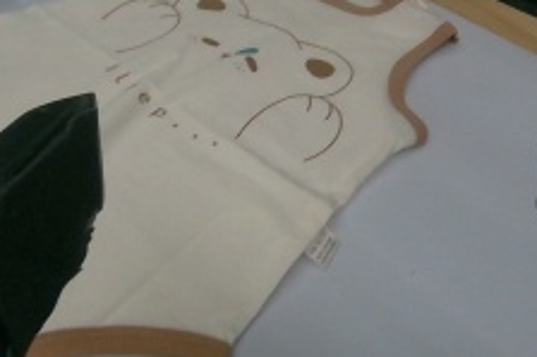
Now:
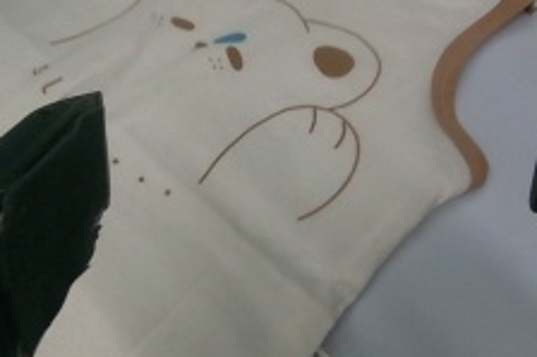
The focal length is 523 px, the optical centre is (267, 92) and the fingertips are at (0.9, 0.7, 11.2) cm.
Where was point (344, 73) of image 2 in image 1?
[328, 75]
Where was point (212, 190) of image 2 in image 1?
[245, 142]
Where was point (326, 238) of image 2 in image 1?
[323, 170]
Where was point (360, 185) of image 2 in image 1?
[344, 141]
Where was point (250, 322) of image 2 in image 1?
[278, 213]
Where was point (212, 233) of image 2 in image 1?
[248, 166]
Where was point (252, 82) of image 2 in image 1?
[265, 79]
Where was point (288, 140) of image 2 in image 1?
[293, 114]
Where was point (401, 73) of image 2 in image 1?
[367, 76]
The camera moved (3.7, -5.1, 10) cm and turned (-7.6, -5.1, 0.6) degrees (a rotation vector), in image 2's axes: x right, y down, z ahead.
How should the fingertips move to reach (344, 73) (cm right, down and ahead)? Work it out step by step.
Match in image 1: (328, 75)
Lens distortion: small
Corrected for the turn = (328, 75) rotated by (7.6, 5.1, -0.6) degrees = (376, 3)
Parallax in y = 3 - 73 = -70 px
Pixels from centre = 3 - 92 = -89 px
Depth = (focal length · move down - pixels from centre · move ahead) / parallax = (523 · (-5.1) - (-89) · 10) / (-70) = (-2667.3 - (-890)) / (-70) = -1777.3 / (-70) = 25.4 cm
Right of the camera = (x - centre x) · depth / focal length = (344 - 267) · 25.4 / 523 = 3.7 cm
Down from the camera = (y - centre y) · depth / focal length = (73 - 92) · 25.4 / 523 = -0.9 cm
Offset = (right, down, depth) - fingertips = (3.7, -0.9, 25.4) - (0.9, 0.7, 11.2) = (2.8, -1.6, 14.2) cm
Would closing now pinch that exact spot? no
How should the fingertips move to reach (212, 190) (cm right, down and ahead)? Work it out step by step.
Match in image 1: (245, 142)
Lens distortion: small
Corrected for the turn = (245, 142) rotated by (7.6, 5.1, -0.6) degrees = (292, 72)
Parallax in y = 72 - 190 = -118 px
Pixels from centre = 72 - 92 = -20 px
Depth = (focal length · move down - pixels from centre · move ahead) / parallax = (523 · (-5.1) - (-20) · 10) / (-118) = (-2667.3 - (-200)) / (-118) = -2467.3 / (-118) = 20.9 cm
Right of the camera = (x - centre x) · depth / focal length = (212 - 267) · 20.9 / 523 = -2.2 cm
Down from the camera = (y - centre y) · depth / focal length = (190 - 92) · 20.9 / 523 = 3.9 cm
Offset = (right, down, depth) - fingertips = (-2.2, 3.9, 20.9) - (0.9, 0.7, 11.2) = (-3.1, 3.2, 9.7) cm
Would closing now pinch that exact spot? no
